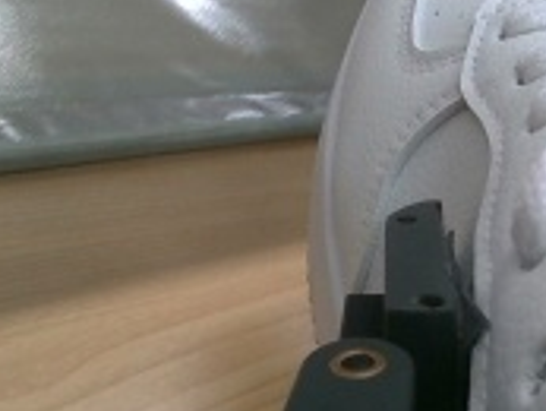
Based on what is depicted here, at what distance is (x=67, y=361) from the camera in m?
0.209

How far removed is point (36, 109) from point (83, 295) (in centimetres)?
8.3

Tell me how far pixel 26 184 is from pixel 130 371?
0.256 ft

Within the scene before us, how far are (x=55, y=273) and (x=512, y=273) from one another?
6.95 inches

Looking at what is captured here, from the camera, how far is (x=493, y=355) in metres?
0.078

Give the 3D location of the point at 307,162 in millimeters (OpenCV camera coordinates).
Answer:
(16, -18, 303)

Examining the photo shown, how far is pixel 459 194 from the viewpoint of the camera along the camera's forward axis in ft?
0.347

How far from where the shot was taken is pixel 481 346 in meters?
0.082

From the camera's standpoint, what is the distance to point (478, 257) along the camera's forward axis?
89 millimetres

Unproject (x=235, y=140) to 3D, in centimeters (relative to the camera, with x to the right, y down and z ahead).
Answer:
(-1.3, -2.6, 29.5)

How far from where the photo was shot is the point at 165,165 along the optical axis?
27.6 centimetres

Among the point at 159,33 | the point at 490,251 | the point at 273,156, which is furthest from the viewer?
the point at 159,33

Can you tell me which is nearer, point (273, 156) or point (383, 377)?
point (383, 377)

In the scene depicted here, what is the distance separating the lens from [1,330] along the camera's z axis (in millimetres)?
211

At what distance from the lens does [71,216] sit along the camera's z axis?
247 mm

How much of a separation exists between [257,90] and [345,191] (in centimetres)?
19.1

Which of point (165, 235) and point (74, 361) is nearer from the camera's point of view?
point (74, 361)

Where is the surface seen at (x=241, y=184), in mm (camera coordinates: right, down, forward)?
(-11, -8, 281)

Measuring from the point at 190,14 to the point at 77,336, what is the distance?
0.187m

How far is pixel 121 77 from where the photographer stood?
0.302 meters

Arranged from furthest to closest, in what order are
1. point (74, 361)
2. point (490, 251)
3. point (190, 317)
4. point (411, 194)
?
point (190, 317)
point (74, 361)
point (411, 194)
point (490, 251)

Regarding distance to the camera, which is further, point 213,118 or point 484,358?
point 213,118
